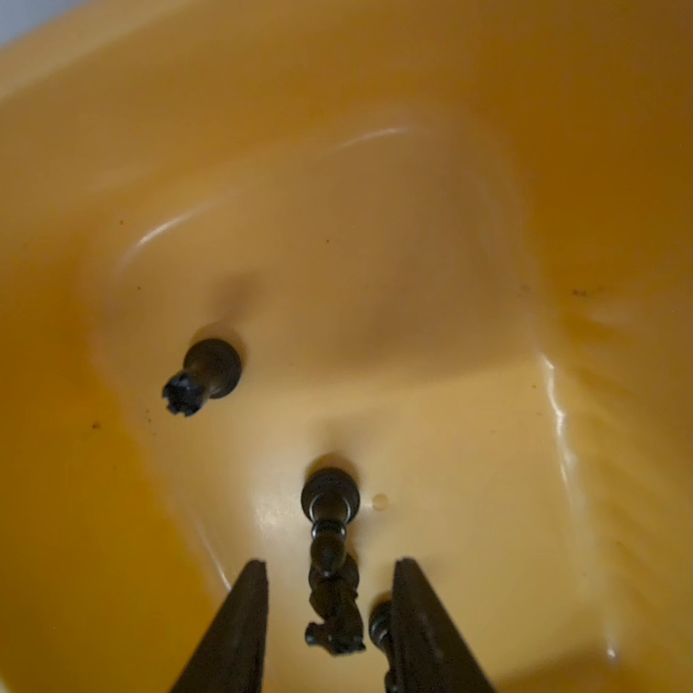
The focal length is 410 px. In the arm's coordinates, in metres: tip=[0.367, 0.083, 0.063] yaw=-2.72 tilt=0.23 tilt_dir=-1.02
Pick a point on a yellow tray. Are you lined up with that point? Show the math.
Yellow tray: at (445, 178)
Where the gripper would land: (329, 480)
Error right in the picture ≈ 0.034 m
Error up in the picture ≈ 0.088 m
Picture right, in the arm's axes = (cos(yaw), sin(yaw)) = (cos(-2.72), sin(-2.72)) = (-0.912, -0.409)
Picture up, in the arm's axes = (-sin(yaw), cos(yaw)) = (0.409, -0.912)
Move = error right × picture right + error up × picture up = 0.034 × (-0.912, -0.409) + 0.088 × (0.409, -0.912) = (0.005, -0.094) m
Target = tip + move = (0.367, 0.083) + (0.005, -0.094) = (0.372, -0.011) m
Length of the move = √(0.005² + (-0.094)²) = 0.094 m
Lined up (within 0.02 m)? 0.094 ≥ 0.02, so no
